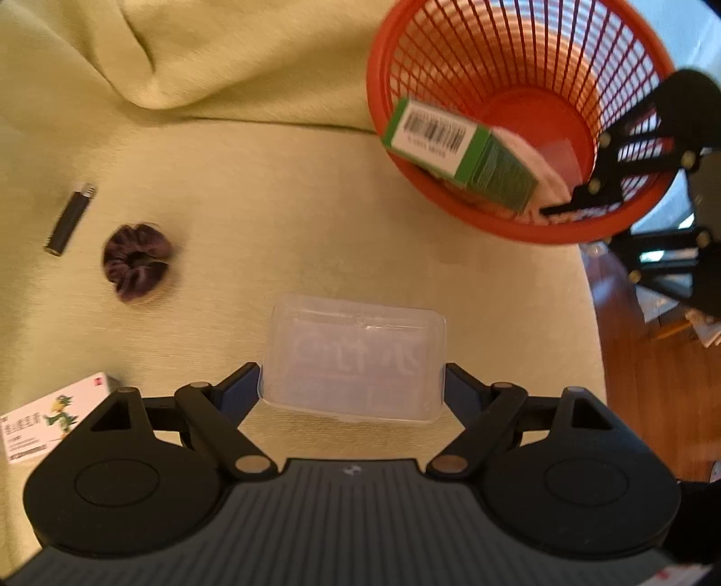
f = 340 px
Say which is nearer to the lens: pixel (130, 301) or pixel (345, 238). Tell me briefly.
Comparing pixel (130, 301) with pixel (345, 238), the nearer to the camera is pixel (130, 301).
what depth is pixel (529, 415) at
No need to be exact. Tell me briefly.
The depth of pixel (529, 415) is 8 centimetres.
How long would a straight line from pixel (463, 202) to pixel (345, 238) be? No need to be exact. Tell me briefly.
The distance separating pixel (463, 202) and pixel (345, 238) is roughly 10 centimetres.
